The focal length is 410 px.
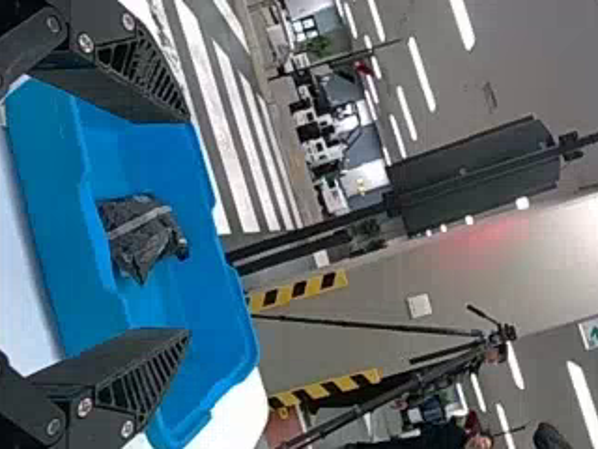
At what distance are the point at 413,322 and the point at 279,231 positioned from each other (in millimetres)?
2759

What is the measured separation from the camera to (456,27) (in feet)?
15.367

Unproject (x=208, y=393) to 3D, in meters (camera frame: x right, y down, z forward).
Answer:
(-0.082, 0.155, 0.380)

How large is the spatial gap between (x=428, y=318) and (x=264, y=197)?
268.6cm

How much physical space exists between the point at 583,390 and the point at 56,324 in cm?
496.4

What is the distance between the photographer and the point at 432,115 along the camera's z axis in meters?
6.911

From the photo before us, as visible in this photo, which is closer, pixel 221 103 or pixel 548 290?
pixel 548 290

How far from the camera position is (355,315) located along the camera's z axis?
8.173 ft

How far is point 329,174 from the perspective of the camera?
9.401m

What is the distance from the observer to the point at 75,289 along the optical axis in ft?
0.994

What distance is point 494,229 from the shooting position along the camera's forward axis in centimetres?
234.8

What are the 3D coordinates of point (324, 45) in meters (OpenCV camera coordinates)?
(0.585, -4.038, 9.111)

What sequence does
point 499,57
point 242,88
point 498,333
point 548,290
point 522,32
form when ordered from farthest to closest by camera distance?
point 242,88, point 499,57, point 522,32, point 548,290, point 498,333

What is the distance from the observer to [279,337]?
257.7 centimetres

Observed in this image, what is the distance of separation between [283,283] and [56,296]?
7.794 ft

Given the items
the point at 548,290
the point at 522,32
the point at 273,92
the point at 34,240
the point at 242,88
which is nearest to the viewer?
the point at 34,240

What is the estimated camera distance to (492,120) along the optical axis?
14.520 ft

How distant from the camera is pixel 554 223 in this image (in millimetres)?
2282

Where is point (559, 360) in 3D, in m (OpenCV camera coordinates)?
(2.976, 1.552, 4.372)

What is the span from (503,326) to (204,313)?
1326 millimetres

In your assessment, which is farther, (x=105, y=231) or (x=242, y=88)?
(x=242, y=88)

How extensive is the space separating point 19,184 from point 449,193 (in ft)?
5.304

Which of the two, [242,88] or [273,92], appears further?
[273,92]
